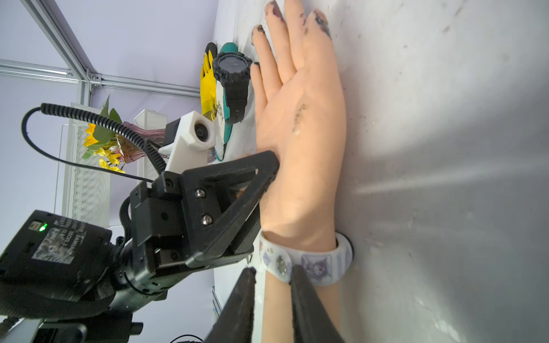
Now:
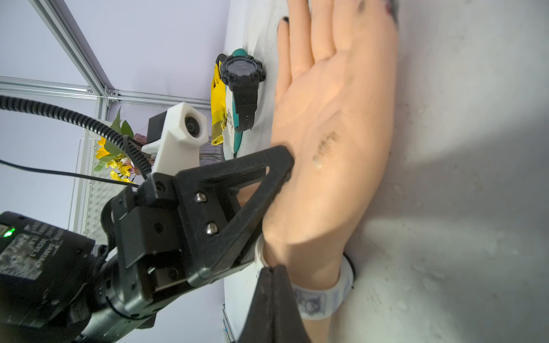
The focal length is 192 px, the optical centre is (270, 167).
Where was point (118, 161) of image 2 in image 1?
[107, 149]
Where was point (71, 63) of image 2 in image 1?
[50, 44]
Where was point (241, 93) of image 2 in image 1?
[232, 89]
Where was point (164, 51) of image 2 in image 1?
[151, 36]
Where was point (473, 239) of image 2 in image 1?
[400, 216]
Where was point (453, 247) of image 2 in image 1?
[388, 223]
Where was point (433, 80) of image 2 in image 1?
[380, 101]
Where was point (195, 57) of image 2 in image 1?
[184, 44]
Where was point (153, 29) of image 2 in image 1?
[140, 13]
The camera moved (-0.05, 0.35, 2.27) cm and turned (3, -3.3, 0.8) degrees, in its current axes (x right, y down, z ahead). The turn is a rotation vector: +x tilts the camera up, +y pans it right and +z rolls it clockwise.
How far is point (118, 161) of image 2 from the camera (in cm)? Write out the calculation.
Match in image 1: (107, 149)
Lens distortion: small
Without the rotation = (107, 149) rotated by (-3, 3.3, -0.8) degrees = (125, 162)
Parallax in x = 125 - 118 = 7 px, too small to triangulate
Estimated depth: about 43.8 cm
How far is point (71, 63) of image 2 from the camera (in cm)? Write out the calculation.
Match in image 1: (50, 44)
Lens distortion: small, but non-square pixels can throw off triangulation
Estimated depth: about 58.4 cm
